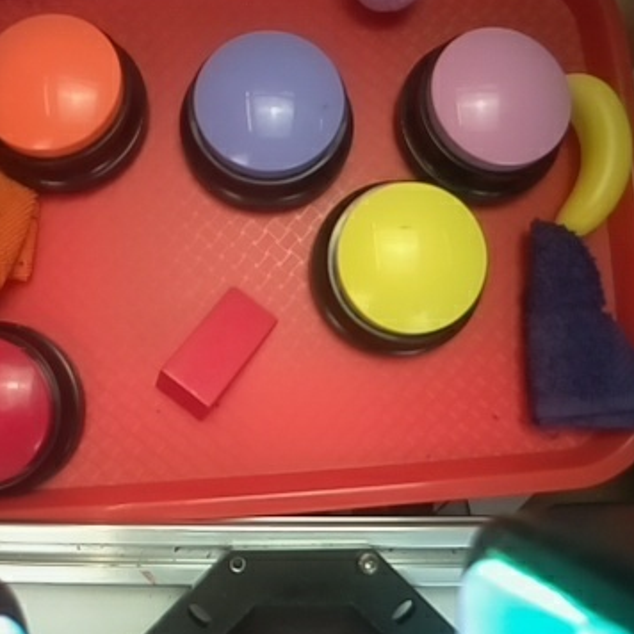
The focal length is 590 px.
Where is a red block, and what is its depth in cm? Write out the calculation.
Pixel: (216, 353)
Endpoints: (177, 401), (253, 301)
Apparent size = √((253 - 177)² + (401 - 301)²) = 126 px
Actual size ≈ 6.3 cm
Depth = focal length × actual size / apparent size = 590 × 6.3 / 126 = 29.5 cm
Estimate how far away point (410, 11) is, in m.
0.309
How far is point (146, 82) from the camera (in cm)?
30.3
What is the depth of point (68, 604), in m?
0.282
